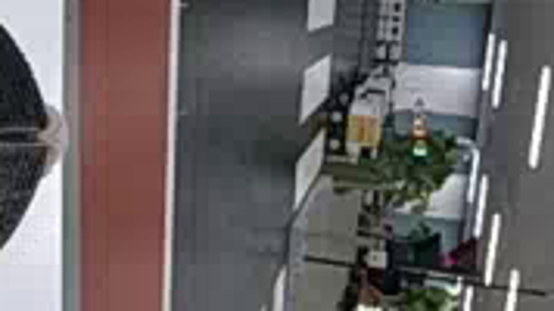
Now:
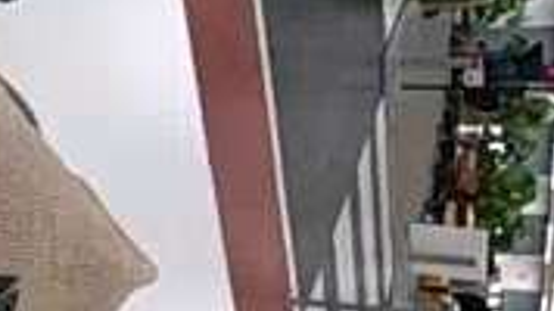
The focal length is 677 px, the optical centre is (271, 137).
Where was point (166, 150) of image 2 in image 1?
[17, 279]
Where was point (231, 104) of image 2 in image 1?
[127, 251]
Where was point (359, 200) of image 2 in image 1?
out of view
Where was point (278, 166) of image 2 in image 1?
out of view
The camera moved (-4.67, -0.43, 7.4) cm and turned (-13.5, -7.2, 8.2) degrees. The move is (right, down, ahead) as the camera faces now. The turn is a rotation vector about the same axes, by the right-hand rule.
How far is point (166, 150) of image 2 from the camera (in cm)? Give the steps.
Match in image 1: (17, 279)
Lens distortion: small
Without the rotation = (17, 279) rotated by (13.5, 7.2, -8.2) degrees = (125, 142)
Parallax in x = 125 - 166 = -41 px
Pixels from centre = 125 - 271 = -146 px
Depth = (focal length · move right - pixels from centre · move ahead) / parallax = (677 · (-4.67) - (-146) · 7.4) / (-41) = (-3161.59 - (-1080.4)) / (-41) = -2081.19 / (-41) = 50.8 cm
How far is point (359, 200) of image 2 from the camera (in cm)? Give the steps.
Match in image 1: out of view, so can't triangulate
Estimated depth ≈ 564.8 cm
